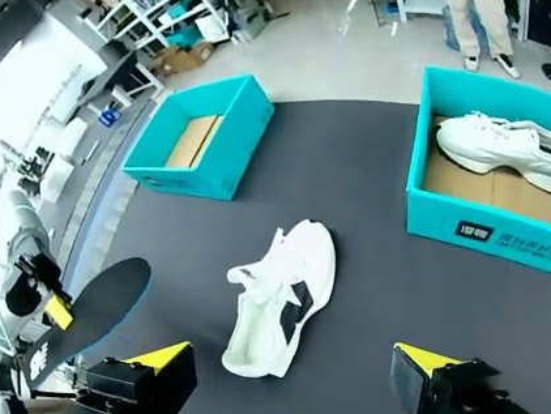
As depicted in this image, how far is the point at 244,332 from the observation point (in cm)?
41.0

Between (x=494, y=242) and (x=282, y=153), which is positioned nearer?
(x=494, y=242)

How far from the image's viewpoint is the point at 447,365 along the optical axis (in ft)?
0.236

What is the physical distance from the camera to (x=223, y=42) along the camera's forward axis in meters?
3.264

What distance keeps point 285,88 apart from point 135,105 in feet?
3.822

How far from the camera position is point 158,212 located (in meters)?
0.779

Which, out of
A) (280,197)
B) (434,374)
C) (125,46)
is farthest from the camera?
(125,46)

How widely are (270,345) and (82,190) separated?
1.423m

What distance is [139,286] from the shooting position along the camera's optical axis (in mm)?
285

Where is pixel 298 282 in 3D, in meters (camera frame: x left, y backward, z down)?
(-0.036, -0.419, 0.119)

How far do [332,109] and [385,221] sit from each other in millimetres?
336

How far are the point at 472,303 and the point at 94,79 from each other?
5.185 m

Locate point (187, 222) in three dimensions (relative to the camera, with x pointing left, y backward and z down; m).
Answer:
(0.231, -0.695, 0.036)

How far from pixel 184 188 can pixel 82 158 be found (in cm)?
139.9

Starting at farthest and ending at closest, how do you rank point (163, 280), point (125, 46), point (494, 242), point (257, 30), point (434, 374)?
point (125, 46), point (257, 30), point (163, 280), point (494, 242), point (434, 374)

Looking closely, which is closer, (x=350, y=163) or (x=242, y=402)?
(x=242, y=402)

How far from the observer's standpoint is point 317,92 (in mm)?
1890

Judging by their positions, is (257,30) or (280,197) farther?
(257,30)

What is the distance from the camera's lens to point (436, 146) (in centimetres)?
48.0

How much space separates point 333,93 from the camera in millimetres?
1817

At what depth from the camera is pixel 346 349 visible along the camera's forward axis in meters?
0.393

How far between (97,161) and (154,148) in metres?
0.802

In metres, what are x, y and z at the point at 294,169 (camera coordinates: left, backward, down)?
(-0.042, -0.613, -0.086)
